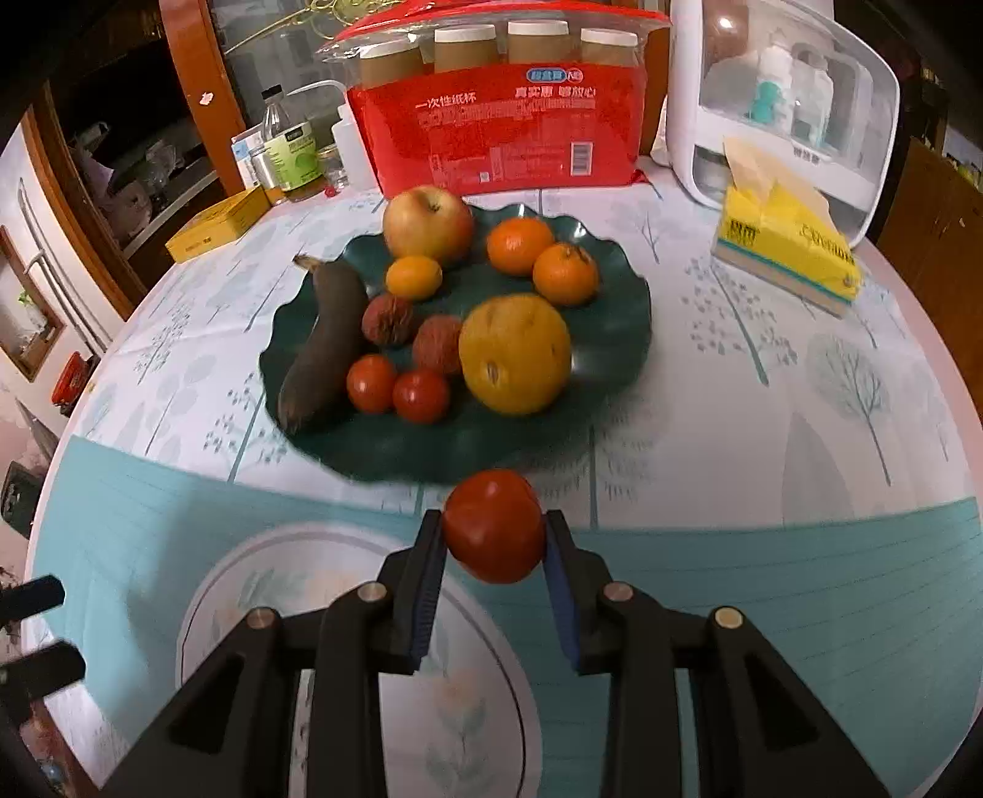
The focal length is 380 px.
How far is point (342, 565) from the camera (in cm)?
15.8
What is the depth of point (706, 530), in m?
0.148
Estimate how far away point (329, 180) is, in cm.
42.5
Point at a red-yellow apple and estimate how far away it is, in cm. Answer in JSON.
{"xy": [424, 220], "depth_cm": 21.8}
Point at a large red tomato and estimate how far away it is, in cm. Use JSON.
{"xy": [493, 516], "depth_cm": 10.5}
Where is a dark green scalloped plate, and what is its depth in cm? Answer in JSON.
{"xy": [612, 328], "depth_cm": 19.8}
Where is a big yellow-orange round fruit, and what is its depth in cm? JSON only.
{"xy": [513, 344], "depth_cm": 15.2}
